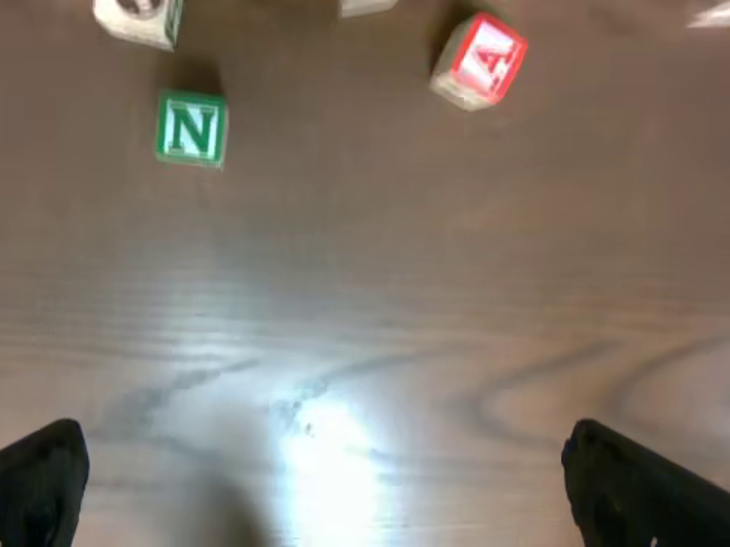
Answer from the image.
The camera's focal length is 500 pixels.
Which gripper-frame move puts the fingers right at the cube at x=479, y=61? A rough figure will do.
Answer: right: 0.07 metres, up: 0.06 metres and forward: 0.18 metres
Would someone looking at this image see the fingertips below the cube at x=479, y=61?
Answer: yes
